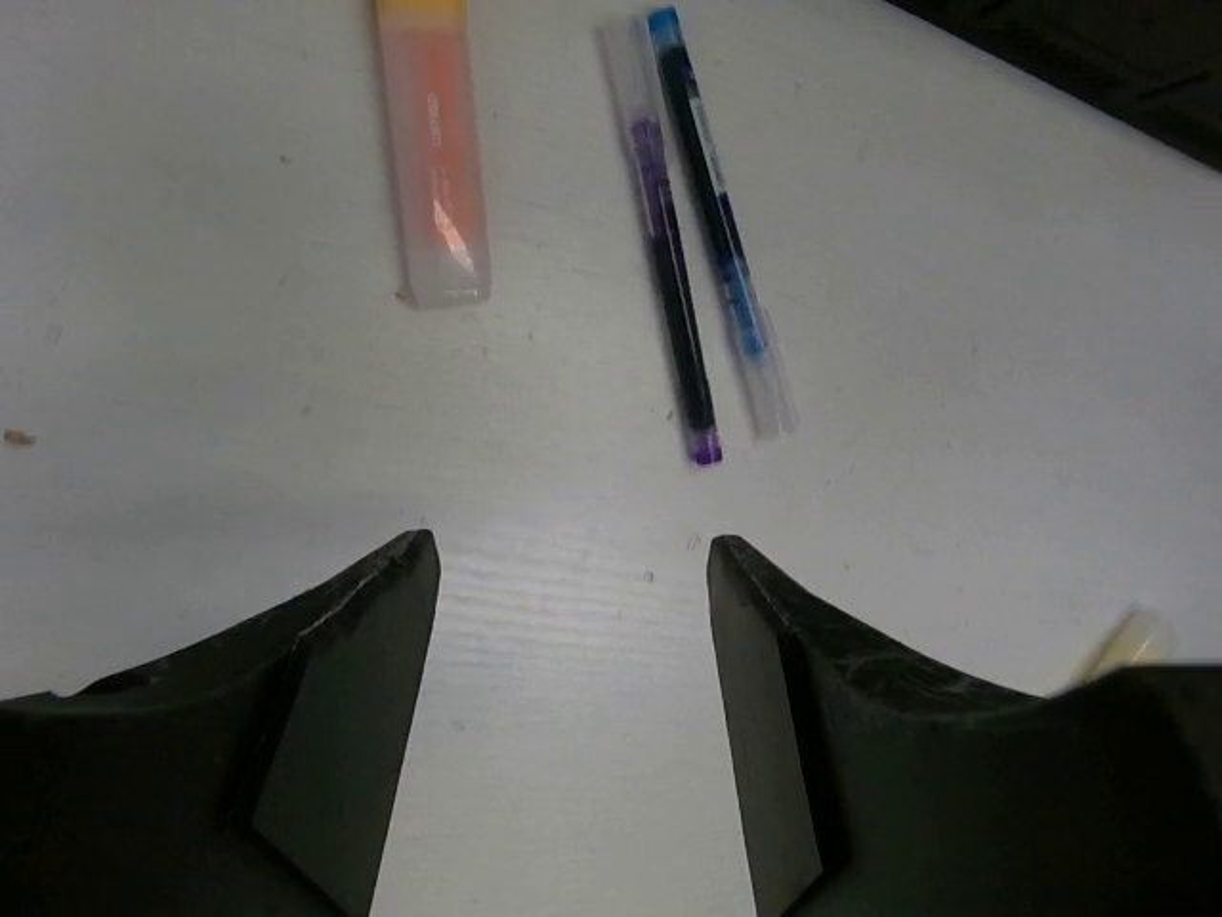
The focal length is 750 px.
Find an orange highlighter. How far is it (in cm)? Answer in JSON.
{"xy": [422, 33], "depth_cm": 20.5}
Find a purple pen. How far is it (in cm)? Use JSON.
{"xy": [625, 37], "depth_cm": 23.7}
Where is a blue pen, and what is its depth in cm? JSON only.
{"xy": [774, 415], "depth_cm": 27.0}
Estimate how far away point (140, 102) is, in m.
0.196
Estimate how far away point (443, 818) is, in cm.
24.6
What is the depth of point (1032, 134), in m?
0.295
